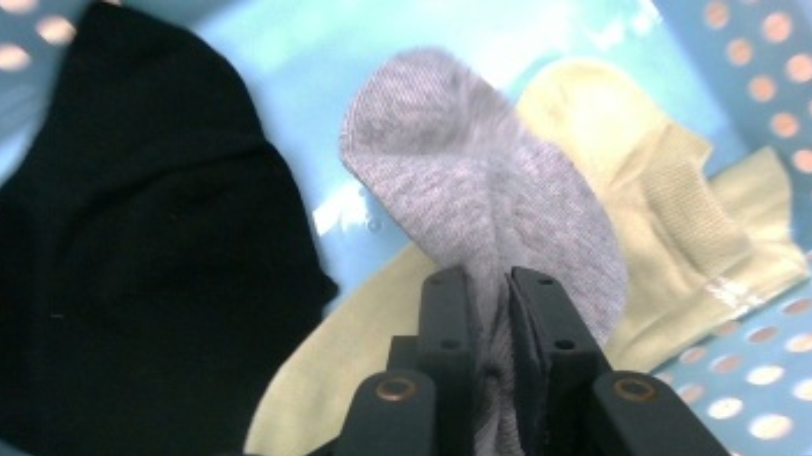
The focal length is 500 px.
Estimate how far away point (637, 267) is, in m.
0.168
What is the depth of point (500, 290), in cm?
10.3
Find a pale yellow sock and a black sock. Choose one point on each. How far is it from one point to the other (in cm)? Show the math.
Pale yellow sock: at (690, 218), depth ≈ 16.3 cm
Black sock: at (123, 278), depth ≈ 14.9 cm
Gap across the image ≈ 17.7 cm
Depth gap = 16.3 − 14.9 = 1.4 cm
Straight-line distance = √(gap across the image² + depth gap²) = √(17.7² + 1.4²) = 17.8 cm
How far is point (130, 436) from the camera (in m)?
0.153
